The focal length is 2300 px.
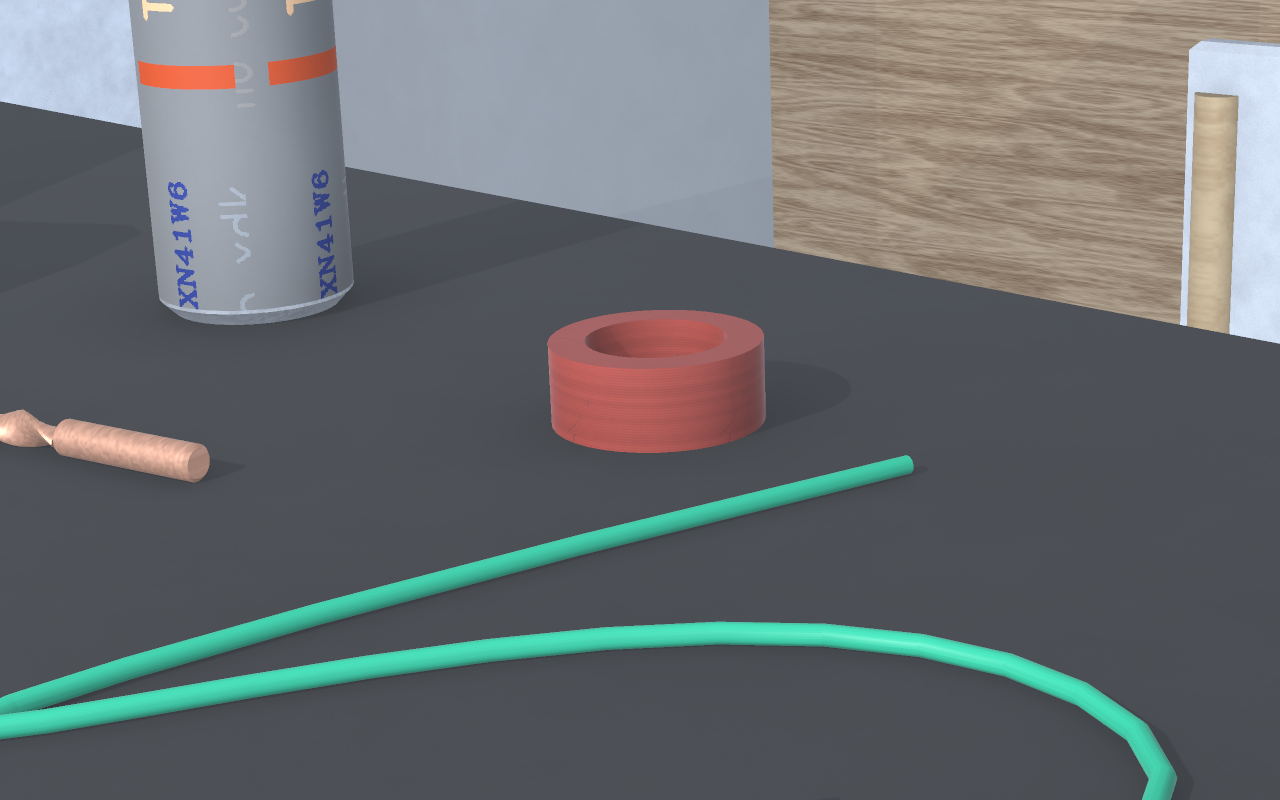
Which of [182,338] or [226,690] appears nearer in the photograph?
[226,690]

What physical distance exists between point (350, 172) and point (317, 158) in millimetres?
199

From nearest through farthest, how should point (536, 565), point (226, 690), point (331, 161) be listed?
point (226, 690) < point (536, 565) < point (331, 161)

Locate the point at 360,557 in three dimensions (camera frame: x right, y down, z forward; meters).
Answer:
(-0.054, 0.030, 0.445)

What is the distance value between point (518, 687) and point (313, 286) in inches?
9.95

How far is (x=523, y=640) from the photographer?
1.292ft

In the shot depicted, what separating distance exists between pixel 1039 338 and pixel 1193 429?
0.258 feet

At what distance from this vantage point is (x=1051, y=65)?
12.354ft

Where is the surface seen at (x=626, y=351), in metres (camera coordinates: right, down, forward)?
(-0.003, -0.011, 0.532)

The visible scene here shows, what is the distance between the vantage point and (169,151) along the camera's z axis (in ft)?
1.97

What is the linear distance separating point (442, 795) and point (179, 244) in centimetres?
29.5

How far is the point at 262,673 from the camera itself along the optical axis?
384 millimetres

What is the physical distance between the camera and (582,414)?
50.3 centimetres

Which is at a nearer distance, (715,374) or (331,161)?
(715,374)

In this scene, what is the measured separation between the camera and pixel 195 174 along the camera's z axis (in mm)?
600

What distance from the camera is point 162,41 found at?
0.59m

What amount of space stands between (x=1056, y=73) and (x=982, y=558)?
11.265 ft

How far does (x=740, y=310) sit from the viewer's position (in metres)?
0.61

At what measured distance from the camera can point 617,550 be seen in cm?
44.3

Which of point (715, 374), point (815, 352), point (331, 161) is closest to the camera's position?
point (715, 374)

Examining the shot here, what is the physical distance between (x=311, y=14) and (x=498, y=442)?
0.15m

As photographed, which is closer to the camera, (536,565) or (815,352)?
(536,565)

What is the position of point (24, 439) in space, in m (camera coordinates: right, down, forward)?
(-0.138, 0.009, 0.517)
